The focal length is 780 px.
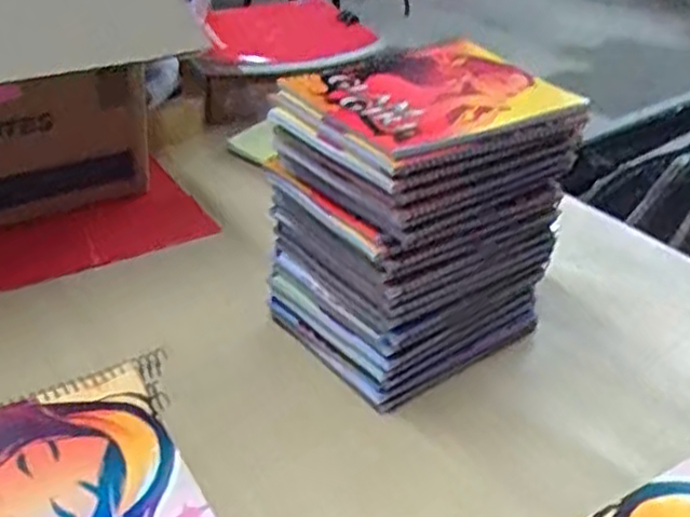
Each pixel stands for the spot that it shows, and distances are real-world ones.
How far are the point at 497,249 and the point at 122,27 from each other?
21.03 inches

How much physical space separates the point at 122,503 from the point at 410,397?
0.292 meters

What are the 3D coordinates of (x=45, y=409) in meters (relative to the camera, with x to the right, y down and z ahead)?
(-0.190, 0.096, 0.493)

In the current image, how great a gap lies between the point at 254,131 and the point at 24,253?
0.358m

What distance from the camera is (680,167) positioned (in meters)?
2.504

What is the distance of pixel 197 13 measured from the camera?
122.5cm

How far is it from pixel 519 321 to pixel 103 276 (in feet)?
1.403

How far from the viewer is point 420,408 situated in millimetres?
670

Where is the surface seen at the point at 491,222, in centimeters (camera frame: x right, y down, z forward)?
(11.7, -2.9, 63.3)

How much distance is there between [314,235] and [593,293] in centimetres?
32.8

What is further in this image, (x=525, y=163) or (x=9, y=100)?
(x=9, y=100)

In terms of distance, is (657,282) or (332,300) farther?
(657,282)

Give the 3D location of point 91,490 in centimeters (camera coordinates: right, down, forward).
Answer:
(-14.5, 13.2, 44.3)

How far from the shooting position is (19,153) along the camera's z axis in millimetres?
809

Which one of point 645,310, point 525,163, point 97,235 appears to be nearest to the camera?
point 525,163

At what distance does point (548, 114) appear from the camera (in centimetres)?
60.4

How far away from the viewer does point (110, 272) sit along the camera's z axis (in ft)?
2.666

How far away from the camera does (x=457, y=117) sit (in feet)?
1.911

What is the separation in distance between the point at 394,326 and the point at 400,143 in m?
0.153

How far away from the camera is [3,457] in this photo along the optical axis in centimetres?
46.2

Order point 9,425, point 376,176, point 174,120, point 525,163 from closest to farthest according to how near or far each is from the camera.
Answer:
point 9,425 → point 376,176 → point 525,163 → point 174,120

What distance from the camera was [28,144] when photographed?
812mm

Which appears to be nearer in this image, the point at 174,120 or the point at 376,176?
the point at 376,176
